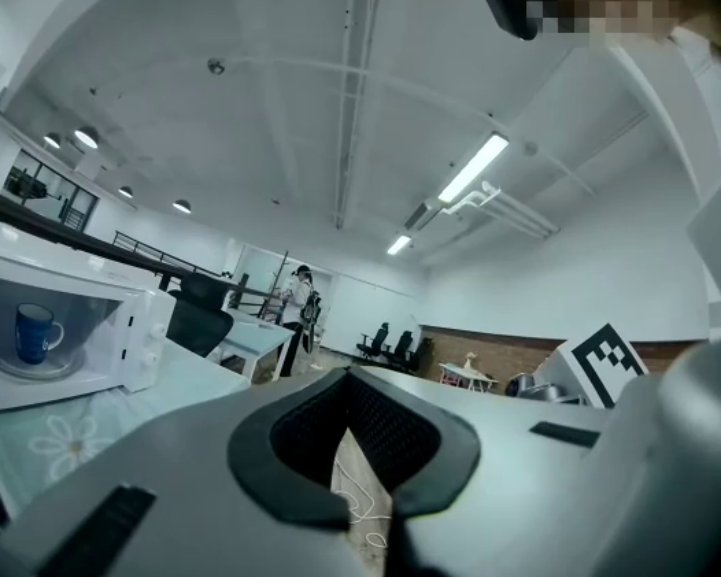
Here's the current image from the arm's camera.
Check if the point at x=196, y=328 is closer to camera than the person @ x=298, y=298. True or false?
True
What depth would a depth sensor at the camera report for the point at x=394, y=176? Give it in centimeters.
Roughly 304 centimeters
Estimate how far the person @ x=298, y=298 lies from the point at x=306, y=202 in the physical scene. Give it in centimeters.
Roughly 294 centimeters
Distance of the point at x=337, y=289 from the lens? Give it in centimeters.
Roughly 530 centimeters
